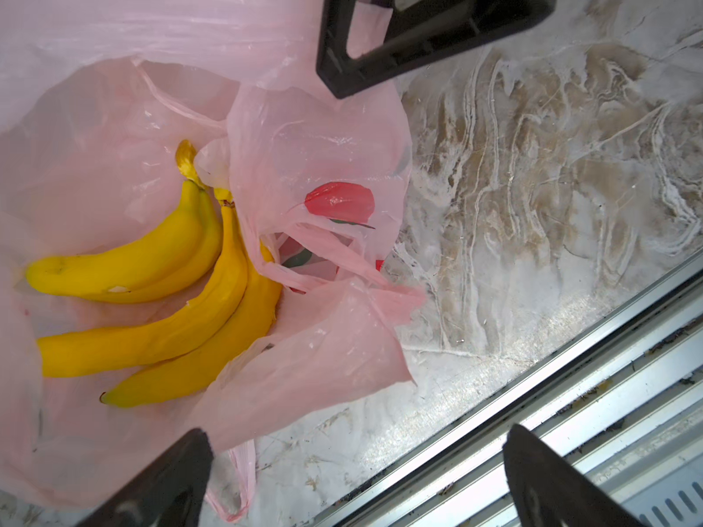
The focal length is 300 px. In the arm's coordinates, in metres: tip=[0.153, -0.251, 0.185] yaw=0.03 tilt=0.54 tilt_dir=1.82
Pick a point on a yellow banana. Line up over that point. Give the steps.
Yellow banana: pixel (131, 266)
Spot straight below the gripper: (381, 345)
Offset right in the picture: about -0.187 m
Offset up in the picture: about 0.065 m
Picture right, in the arm's axes = (cos(yaw), sin(yaw)) = (cos(0.03), sin(0.03)) = (1.000, 0.030)
Picture up, in the arm's axes = (-sin(yaw), cos(yaw)) = (-0.030, 1.000)
Move = offset right * picture right + offset up * picture up = -0.187 * (1.000, 0.030) + 0.065 * (-0.030, 1.000) = (-0.189, 0.059) m
New position = tip + move = (0.153, -0.251) + (-0.189, 0.059) = (-0.036, -0.192) m
Distance to move = sqrt((-0.189)^2 + 0.059^2) = 0.198 m
Lined up before the move (within 0.02 m)? 0.198 >= 0.02, so no
